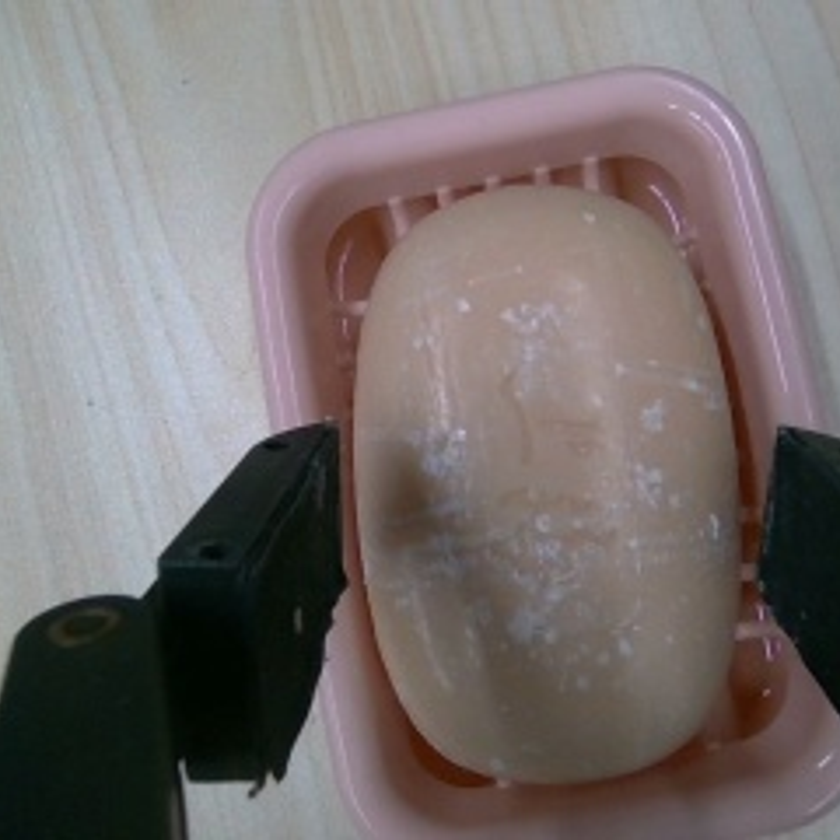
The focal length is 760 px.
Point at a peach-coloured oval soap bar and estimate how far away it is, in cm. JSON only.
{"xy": [547, 453], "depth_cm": 10.3}
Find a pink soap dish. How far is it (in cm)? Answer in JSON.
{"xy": [631, 134], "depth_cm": 12.1}
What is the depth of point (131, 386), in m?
0.16
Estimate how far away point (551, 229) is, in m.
0.11
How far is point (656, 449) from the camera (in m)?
0.10
